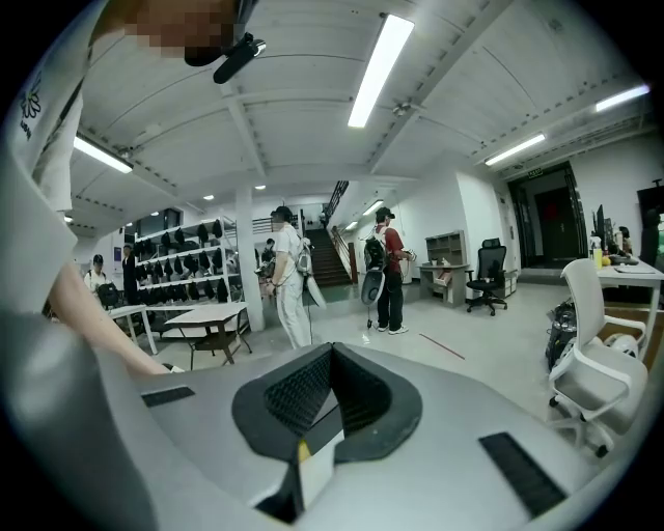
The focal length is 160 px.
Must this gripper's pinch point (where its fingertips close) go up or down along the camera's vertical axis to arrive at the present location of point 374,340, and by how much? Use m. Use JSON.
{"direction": "down", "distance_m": 0.840}

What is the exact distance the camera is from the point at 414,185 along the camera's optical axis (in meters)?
3.144

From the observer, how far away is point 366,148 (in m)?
2.221

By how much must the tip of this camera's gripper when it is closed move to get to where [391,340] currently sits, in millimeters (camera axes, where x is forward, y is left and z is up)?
(1594, -684, -819)

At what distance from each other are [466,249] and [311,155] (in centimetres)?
305.8

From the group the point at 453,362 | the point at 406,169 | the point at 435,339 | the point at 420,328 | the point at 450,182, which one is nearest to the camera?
the point at 453,362

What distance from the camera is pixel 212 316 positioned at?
3.809 feet

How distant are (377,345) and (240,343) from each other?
6.029ft

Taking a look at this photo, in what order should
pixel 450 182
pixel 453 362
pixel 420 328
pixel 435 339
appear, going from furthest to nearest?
1. pixel 450 182
2. pixel 420 328
3. pixel 435 339
4. pixel 453 362

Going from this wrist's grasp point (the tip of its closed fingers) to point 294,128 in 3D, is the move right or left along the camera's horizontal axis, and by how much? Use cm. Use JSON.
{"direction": "left", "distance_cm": 52.2}

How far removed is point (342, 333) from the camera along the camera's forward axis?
6.876ft

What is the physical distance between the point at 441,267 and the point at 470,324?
3.731 ft

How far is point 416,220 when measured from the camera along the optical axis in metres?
3.321

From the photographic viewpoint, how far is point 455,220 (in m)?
2.308

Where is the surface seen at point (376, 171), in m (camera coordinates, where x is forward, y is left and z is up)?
(2.769, -0.822, 1.887)

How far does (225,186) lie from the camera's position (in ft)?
7.476

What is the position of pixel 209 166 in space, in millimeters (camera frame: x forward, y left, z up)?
(1905, 2056, 1655)

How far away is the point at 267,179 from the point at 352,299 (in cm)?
264.0

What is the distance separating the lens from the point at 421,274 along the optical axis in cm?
300.4

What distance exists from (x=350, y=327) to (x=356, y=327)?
3.78 inches

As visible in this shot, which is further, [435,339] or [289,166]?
[289,166]

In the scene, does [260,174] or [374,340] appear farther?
[260,174]

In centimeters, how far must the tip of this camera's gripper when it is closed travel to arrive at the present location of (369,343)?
187.2

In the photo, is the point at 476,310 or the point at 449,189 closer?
the point at 476,310

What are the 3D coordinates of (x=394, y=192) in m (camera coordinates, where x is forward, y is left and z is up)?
(3.914, -1.654, 2.051)

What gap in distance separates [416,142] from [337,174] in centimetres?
147.8

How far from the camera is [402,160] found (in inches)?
99.84
